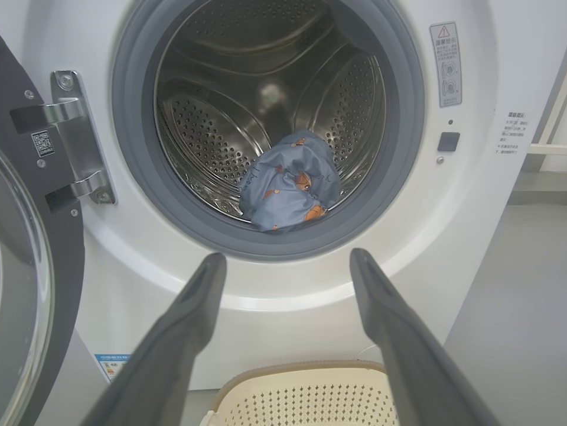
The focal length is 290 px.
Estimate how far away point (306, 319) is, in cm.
43.4
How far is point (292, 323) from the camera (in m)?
0.435
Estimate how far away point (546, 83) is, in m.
0.289
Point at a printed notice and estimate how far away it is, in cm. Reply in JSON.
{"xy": [444, 34], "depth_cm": 27.5}
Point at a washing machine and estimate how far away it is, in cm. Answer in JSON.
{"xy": [105, 107], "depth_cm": 28.3}
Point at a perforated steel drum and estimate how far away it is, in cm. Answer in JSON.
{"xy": [265, 77], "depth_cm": 60.1}
